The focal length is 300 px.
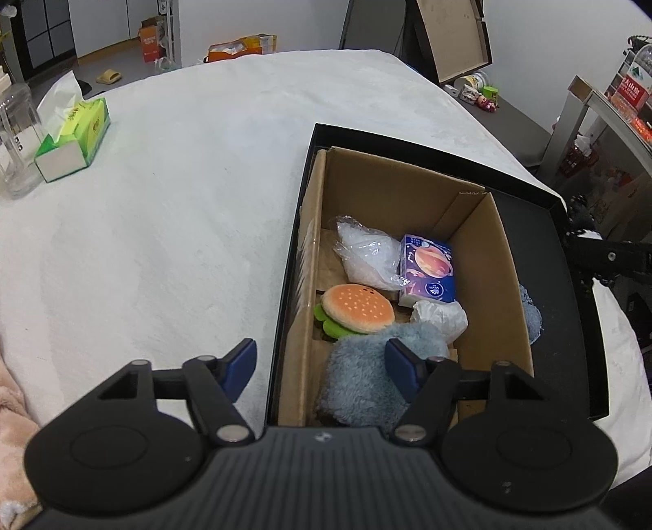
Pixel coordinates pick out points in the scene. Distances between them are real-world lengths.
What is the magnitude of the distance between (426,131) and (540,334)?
0.363m

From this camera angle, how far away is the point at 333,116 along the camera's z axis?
1.411 feet

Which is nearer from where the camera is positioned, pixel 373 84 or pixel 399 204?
pixel 399 204

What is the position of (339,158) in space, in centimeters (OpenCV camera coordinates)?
(1.4, -8.7, 22.1)

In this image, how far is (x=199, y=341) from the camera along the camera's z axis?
0.230 meters

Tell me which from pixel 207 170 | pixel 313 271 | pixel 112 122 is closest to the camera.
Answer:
pixel 313 271

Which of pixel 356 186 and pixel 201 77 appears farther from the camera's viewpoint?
pixel 201 77

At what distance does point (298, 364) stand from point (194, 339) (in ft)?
0.402

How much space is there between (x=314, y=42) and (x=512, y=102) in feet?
3.656

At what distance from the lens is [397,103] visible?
0.488m

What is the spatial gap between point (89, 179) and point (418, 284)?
16.80 inches

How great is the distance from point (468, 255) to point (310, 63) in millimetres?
533

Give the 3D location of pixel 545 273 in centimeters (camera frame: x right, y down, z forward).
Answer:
(30.5, 0.1, 33.1)

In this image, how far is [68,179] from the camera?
0.308 meters

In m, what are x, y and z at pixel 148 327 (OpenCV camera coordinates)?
(-0.147, 0.048, 0.227)

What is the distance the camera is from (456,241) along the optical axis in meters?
0.275

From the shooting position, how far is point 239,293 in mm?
258

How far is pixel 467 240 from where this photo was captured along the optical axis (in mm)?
257

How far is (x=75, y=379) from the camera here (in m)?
0.188

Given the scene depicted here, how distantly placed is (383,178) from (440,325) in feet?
0.414

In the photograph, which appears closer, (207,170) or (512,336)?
(512,336)

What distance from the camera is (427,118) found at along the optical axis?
477mm

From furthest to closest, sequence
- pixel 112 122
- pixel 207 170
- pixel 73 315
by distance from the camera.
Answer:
1. pixel 112 122
2. pixel 207 170
3. pixel 73 315
